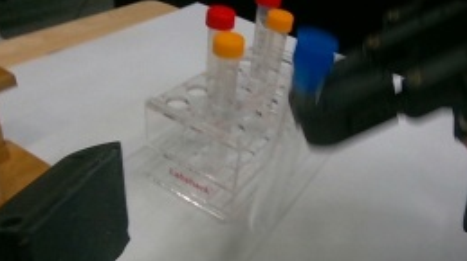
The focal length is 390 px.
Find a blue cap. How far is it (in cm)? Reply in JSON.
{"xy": [316, 45], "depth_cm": 15.2}
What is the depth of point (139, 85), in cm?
42.2
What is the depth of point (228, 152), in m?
0.268
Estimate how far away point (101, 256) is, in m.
0.086
